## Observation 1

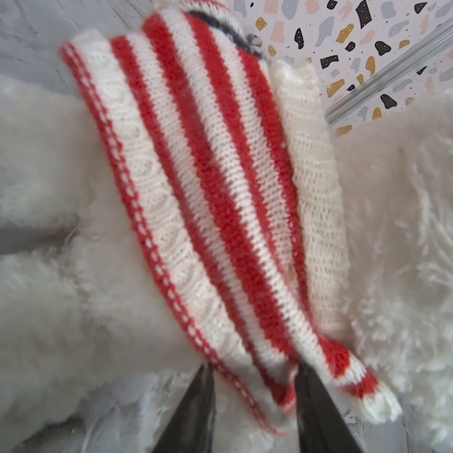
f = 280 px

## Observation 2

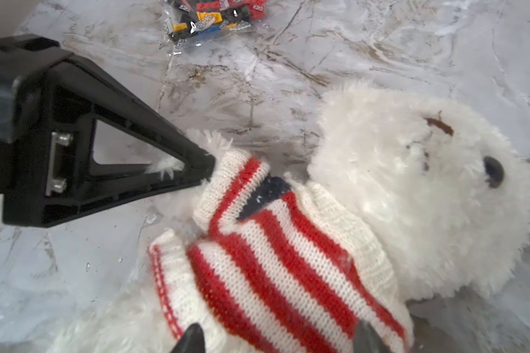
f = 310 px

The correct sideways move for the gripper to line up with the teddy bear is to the right.
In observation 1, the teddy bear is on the right.
